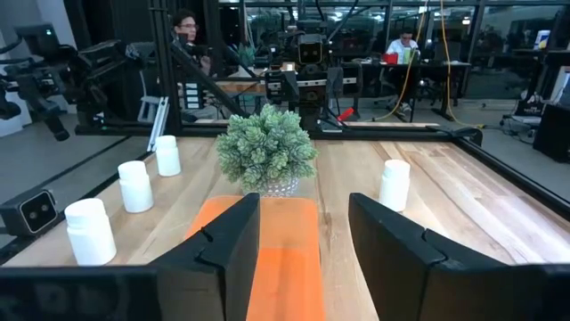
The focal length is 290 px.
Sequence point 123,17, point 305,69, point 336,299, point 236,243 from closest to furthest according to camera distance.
1. point 236,243
2. point 336,299
3. point 305,69
4. point 123,17

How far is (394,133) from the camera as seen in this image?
0.759 m

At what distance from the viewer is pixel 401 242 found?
0.071 metres

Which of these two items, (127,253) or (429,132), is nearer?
(127,253)

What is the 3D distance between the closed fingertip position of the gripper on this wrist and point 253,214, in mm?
29

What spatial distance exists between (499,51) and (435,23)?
3.404ft

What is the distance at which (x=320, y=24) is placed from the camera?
0.563 m

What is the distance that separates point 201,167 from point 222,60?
1525mm

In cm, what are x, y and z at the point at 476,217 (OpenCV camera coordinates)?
(28.4, 8.4, 42.3)

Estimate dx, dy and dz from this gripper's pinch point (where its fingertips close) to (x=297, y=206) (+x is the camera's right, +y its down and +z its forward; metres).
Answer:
(0.006, 0.037, 0.238)

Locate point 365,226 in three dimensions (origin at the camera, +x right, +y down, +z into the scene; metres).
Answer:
(0.026, 0.021, 0.091)

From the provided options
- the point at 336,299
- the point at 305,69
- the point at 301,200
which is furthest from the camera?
the point at 305,69

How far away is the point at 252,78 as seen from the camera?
5.883ft

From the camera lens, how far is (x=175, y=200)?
0.471 meters

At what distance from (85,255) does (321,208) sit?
311mm

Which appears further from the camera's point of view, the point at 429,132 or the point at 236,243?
the point at 429,132

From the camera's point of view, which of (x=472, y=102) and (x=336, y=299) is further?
(x=472, y=102)

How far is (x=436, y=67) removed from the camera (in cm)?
363.3

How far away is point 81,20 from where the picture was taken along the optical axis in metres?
2.588

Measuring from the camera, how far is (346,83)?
556 millimetres

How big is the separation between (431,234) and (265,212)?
290mm

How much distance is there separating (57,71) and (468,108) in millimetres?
5080

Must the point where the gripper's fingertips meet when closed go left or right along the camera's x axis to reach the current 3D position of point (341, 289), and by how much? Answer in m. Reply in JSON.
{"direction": "right", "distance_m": 0.051}

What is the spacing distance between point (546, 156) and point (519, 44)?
187.3cm

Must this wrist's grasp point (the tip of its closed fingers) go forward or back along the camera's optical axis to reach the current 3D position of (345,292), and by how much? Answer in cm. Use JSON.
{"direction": "forward", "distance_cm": 18.9}

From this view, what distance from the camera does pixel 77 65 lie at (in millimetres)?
709

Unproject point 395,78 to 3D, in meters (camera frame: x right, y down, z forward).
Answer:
(1.439, -1.028, 3.686)
